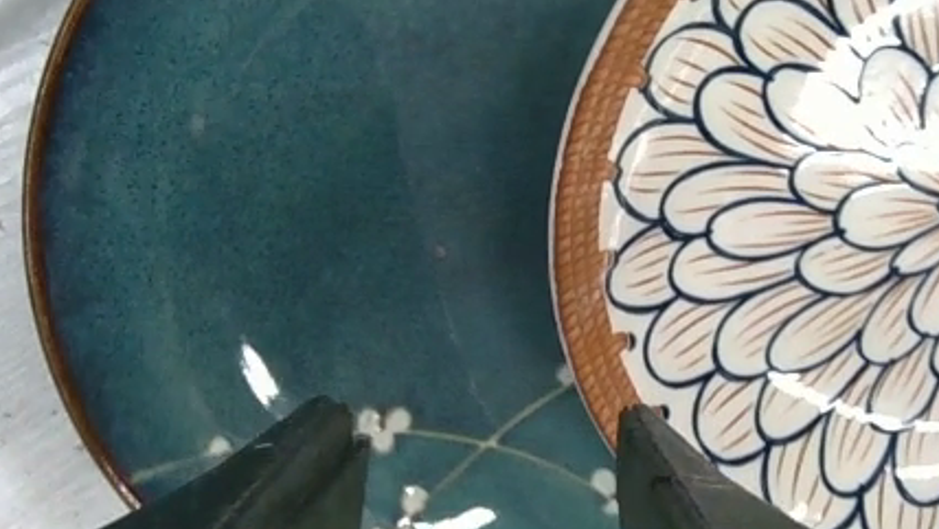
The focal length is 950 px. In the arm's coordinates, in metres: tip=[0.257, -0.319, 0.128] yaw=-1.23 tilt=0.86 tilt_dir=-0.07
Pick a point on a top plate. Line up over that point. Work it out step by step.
Top plate: at (918, 264)
Where the gripper would land: (333, 333)
Error right in the image ~ 0.126 m
Error up in the image ~ 0.020 m
Image right, in the arm's axes = (cos(yaw), sin(yaw)) = (cos(-1.23), sin(-1.23)) = (0.334, -0.942)
Image up, in the arm's axes = (-sin(yaw), cos(yaw)) = (0.942, 0.334)
Move = error right * image right + error up * image up = 0.126 * (0.334, -0.942) + 0.020 * (0.942, 0.334) = (0.061, -0.112) m
Goal = tip + move = (0.257, -0.319) + (0.061, -0.112) = (0.318, -0.431) m
Distance to move = sqrt(0.061**2 + (-0.112)**2) = 0.128 m
Lined up already (within 0.02 m)? 0.128 >= 0.02, so no
